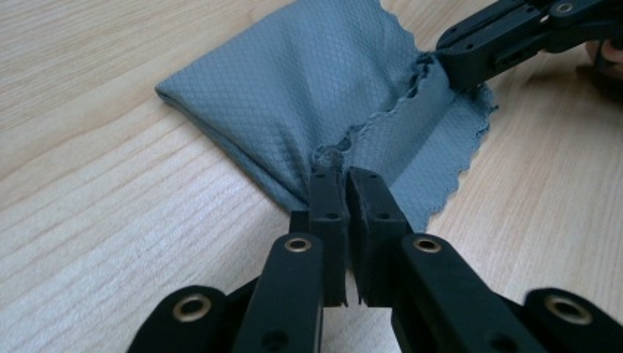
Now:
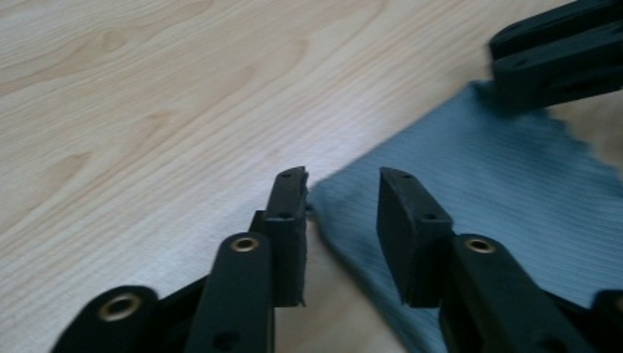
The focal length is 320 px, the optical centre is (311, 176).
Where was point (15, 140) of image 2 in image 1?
out of view
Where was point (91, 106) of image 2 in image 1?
out of view
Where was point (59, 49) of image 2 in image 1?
out of view
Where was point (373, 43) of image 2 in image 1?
out of view
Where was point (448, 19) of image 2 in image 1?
out of view
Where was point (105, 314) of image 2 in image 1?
on the gripper
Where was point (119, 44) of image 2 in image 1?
out of view
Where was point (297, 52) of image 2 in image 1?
out of view
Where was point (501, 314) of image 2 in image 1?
on the gripper
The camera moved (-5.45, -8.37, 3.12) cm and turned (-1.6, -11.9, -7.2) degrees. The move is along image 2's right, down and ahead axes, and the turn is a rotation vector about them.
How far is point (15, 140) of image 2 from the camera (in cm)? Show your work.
Match in image 1: out of view, so can't triangulate
Depth by eye ≈ 13.3 cm
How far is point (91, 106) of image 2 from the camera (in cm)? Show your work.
Match in image 1: out of view, so can't triangulate
Depth by eye ≈ 14.4 cm
